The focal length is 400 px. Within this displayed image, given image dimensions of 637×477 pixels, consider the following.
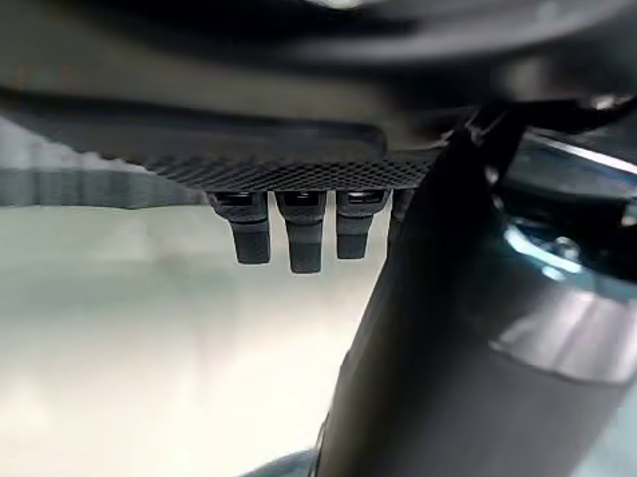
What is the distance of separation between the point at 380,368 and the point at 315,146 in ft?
0.14

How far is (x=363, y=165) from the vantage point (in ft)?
0.27

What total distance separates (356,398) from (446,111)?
0.06m

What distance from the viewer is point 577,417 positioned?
5.9cm

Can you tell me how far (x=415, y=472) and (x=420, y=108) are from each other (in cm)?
6.2

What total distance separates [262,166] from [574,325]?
64mm

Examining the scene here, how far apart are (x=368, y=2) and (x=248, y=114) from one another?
2.5 centimetres

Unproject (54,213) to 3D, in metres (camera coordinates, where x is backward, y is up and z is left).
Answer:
(-0.403, 0.025, 0.253)

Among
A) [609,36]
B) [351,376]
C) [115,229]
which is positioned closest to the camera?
[609,36]

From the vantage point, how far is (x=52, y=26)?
0.05 metres

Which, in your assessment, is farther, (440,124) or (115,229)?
(115,229)

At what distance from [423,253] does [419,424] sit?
2.9 cm

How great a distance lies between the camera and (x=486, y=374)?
0.06 metres

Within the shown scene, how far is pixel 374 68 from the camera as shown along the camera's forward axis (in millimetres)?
53

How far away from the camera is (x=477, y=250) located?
2.26 inches

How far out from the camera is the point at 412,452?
70mm

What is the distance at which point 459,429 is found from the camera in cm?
6.4

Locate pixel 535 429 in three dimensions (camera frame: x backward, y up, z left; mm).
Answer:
(-61, -29, -33)

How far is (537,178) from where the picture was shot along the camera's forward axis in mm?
59

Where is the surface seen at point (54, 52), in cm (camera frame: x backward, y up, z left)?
(-5.4, 2.4, 3.4)

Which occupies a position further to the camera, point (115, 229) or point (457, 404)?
point (115, 229)

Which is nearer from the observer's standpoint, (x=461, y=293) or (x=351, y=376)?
(x=461, y=293)

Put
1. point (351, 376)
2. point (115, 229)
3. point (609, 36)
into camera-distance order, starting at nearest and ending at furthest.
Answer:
point (609, 36) < point (351, 376) < point (115, 229)
